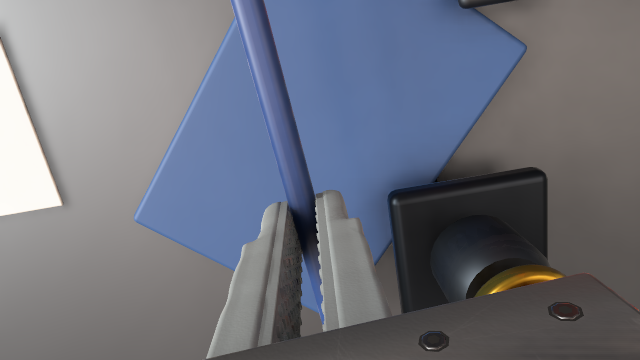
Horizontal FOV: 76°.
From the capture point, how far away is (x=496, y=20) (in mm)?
314

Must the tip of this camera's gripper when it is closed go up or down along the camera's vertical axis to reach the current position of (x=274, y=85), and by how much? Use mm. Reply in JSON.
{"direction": "up", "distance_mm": 54}

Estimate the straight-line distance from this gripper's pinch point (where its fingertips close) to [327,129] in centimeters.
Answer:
15.0

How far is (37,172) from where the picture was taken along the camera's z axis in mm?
334

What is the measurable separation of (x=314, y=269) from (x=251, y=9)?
0.108m

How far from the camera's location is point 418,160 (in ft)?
1.089

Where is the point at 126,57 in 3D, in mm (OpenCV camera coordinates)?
(-147, -93, 313)

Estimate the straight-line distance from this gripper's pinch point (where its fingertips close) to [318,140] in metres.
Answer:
0.148

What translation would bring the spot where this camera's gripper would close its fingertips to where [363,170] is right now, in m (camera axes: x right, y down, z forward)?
(0.040, -0.026, 0.148)

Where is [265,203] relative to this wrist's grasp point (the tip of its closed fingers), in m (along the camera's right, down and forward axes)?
(-0.040, 0.001, 0.154)

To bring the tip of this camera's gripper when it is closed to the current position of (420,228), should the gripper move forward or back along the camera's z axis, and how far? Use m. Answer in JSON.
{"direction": "forward", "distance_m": 0.127}

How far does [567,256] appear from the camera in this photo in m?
0.376

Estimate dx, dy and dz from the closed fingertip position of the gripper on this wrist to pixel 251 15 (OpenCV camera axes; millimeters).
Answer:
(-20, -78, -35)

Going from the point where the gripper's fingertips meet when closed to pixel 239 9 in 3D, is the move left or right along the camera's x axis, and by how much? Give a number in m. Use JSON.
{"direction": "left", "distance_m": 0.024}

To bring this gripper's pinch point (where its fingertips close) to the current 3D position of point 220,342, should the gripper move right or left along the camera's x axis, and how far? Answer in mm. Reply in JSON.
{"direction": "left", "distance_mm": 18}

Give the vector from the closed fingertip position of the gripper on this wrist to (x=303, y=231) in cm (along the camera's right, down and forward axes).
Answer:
(-0.2, 0.4, -0.9)

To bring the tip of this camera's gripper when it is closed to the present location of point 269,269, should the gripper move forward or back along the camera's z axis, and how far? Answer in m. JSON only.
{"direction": "back", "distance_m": 0.061}

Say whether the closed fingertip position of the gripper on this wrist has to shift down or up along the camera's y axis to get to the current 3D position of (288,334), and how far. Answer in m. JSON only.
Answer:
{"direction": "down", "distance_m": 0.022}
